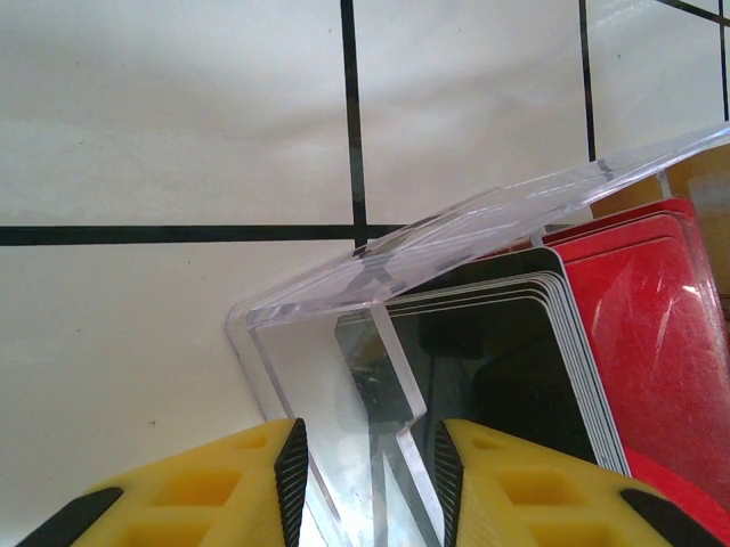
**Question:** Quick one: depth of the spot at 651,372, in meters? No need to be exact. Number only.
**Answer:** 0.09

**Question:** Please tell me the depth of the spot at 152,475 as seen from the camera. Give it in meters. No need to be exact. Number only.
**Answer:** 0.07

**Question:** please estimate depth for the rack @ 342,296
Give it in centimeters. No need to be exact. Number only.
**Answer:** 11

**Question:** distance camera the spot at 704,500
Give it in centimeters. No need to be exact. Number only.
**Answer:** 10

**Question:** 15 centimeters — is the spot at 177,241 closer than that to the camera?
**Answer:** yes

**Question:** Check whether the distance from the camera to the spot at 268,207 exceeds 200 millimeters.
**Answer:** no

